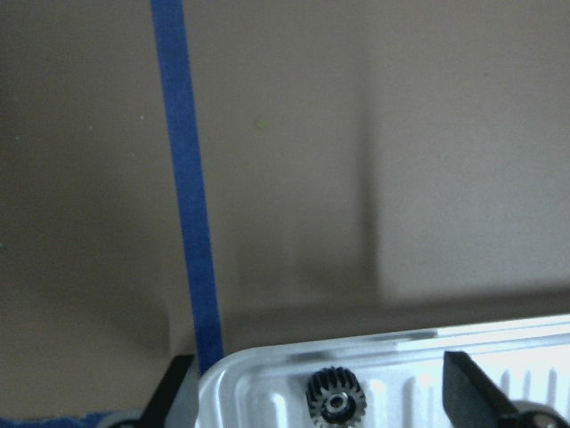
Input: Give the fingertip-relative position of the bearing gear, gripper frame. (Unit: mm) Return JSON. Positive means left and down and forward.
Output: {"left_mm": -6, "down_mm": 8, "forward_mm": -8}
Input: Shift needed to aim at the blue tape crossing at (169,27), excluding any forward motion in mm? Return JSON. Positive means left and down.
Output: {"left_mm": 49, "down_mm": -121}
